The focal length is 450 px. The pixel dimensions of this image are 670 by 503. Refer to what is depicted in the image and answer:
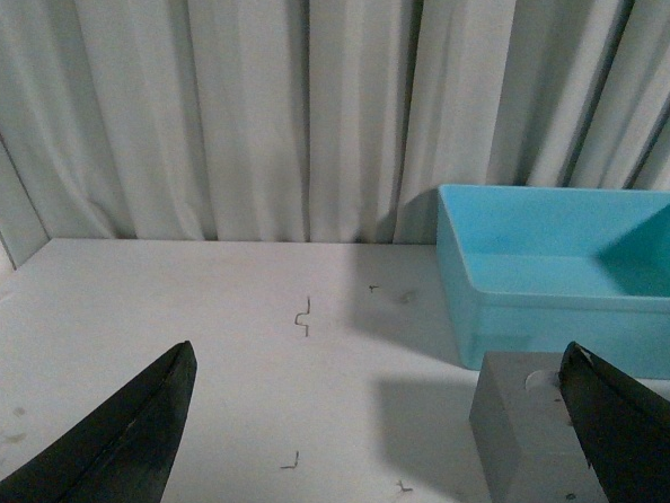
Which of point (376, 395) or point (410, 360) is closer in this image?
point (376, 395)

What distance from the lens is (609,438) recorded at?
0.09 metres

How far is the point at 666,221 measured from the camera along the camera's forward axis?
1.940ft

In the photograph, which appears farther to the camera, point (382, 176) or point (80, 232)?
point (80, 232)

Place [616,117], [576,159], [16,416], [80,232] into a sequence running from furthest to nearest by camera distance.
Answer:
1. [80,232]
2. [576,159]
3. [616,117]
4. [16,416]

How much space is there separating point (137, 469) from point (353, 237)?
58.5 cm

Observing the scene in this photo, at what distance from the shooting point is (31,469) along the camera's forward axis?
6.3 centimetres

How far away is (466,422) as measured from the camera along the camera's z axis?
1.305ft

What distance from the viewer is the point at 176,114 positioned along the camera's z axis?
1.800 feet

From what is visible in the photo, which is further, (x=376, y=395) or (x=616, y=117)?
(x=616, y=117)

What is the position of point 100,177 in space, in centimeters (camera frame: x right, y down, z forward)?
(-32.1, -10.1, 60.9)

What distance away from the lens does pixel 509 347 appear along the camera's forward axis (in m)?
0.42

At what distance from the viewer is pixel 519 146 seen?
582mm

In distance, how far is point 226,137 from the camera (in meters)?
0.56

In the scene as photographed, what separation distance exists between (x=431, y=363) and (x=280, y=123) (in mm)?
333

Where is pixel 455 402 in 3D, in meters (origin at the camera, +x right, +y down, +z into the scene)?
(0.111, 0.139, 0.417)

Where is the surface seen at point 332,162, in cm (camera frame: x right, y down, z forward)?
(-0.4, -11.4, 57.9)

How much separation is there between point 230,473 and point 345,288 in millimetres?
266

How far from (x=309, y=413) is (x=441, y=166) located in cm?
34.3

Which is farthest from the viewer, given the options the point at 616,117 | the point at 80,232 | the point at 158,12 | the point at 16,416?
the point at 80,232

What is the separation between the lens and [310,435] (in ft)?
1.26

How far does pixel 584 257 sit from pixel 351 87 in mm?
398

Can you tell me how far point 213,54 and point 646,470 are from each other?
53.0cm
